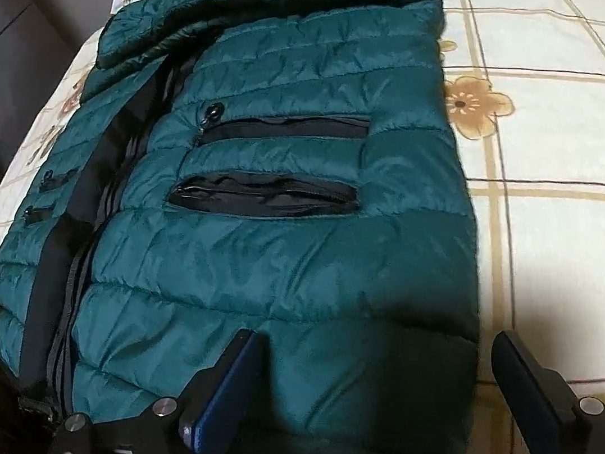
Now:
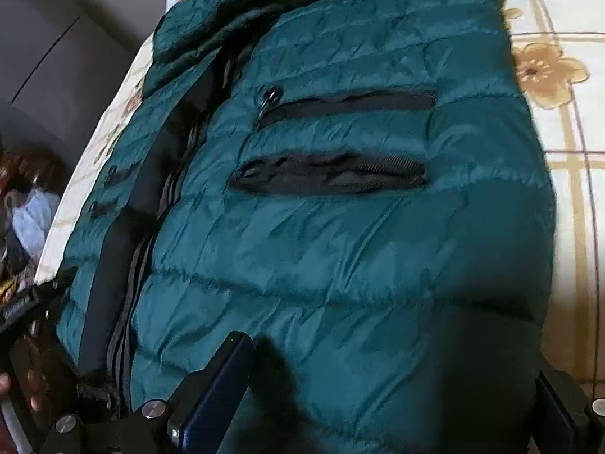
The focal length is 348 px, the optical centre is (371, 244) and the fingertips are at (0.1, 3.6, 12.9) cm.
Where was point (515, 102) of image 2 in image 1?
[443, 135]
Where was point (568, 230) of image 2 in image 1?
[486, 251]
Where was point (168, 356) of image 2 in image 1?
[111, 368]
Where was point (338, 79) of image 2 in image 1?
[278, 102]
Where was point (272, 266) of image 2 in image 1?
[215, 281]
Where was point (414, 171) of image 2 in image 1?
[348, 196]
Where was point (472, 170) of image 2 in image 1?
[402, 198]
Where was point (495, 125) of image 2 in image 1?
[423, 157]
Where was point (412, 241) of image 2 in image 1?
[349, 264]
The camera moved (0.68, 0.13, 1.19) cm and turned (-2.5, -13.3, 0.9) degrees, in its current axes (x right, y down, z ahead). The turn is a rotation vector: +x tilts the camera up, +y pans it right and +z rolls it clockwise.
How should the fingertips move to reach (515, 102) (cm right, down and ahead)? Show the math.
Same point in image 1: (443, 135)
Lens distortion: too large to triangulate
Estimated depth ≈ 12.8 cm
Right of the camera ≈ 6.0 cm
Down from the camera ≈ -6.0 cm
Offset = (right, down, depth) - fingertips = (6.0, -6.0, 12.8) - (0.1, 3.6, 12.9) = (5.9, -9.6, -0.1) cm
Between the fingers? no
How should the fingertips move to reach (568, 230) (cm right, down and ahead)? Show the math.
Same point in image 1: (486, 251)
Lens distortion: too large to triangulate
Estimated depth ≈ 12.3 cm
Right of the camera ≈ 7.9 cm
Down from the camera ≈ -0.6 cm
Offset = (right, down, depth) - fingertips = (7.9, -0.6, 12.3) - (0.1, 3.6, 12.9) = (7.8, -4.2, -0.6) cm
Between the fingers? no
